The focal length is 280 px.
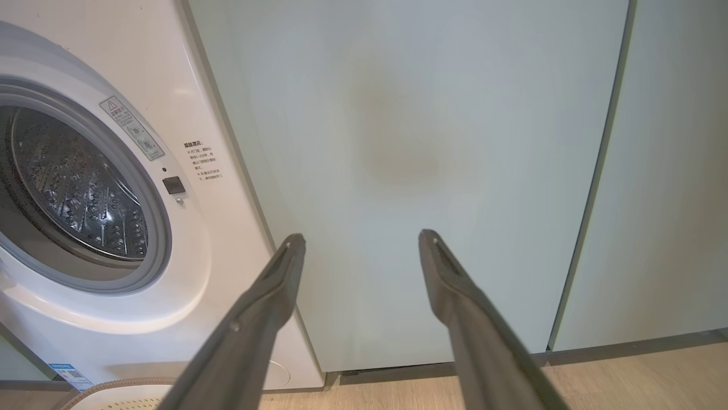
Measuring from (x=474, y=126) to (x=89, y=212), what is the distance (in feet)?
2.009

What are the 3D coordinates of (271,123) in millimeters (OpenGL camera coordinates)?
(-102, 90, -301)

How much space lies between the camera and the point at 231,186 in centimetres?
33.8

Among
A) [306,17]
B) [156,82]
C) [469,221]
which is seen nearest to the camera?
[306,17]

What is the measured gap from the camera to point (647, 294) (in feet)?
1.446

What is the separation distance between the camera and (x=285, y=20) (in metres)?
0.254

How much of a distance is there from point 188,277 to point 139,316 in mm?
160

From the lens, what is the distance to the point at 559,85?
0.288 meters

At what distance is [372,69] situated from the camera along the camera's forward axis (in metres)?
0.276

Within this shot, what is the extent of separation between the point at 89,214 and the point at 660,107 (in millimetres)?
829

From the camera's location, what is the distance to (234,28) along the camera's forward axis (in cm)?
25.7

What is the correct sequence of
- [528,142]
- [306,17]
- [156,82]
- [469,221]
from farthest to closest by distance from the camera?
[469,221], [528,142], [156,82], [306,17]

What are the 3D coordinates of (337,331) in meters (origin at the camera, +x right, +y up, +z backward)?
(-0.045, -0.213, -0.469)

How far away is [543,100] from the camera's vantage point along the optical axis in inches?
11.61

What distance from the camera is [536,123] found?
0.307m

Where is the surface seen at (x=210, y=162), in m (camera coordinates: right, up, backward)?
(-0.181, 0.051, -0.322)

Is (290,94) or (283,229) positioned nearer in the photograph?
(290,94)

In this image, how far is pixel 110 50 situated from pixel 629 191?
2.045ft

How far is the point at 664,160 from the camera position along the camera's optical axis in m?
0.326

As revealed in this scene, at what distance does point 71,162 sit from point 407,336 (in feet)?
2.025

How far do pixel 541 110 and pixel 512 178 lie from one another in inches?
3.23

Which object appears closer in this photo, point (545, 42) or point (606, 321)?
point (545, 42)

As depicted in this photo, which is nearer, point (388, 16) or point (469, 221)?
point (388, 16)
